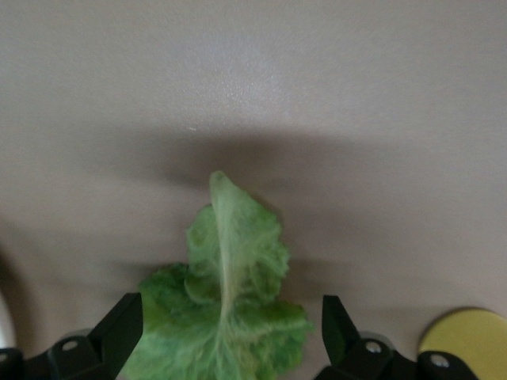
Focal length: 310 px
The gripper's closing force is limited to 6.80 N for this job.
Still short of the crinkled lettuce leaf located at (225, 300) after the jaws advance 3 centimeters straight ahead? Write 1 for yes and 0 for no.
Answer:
0
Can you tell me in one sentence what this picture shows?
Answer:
A green, crinkled lettuce leaf lies on a plain pale surface between two black gripper fingers, with part of a yellow rounded object at the lower right and a bit of something white at the left edge.
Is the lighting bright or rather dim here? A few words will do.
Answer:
Rather dim, with soft shadows.
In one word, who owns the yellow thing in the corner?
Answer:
Unknown
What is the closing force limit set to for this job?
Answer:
The closing force limit is 6.80 N.
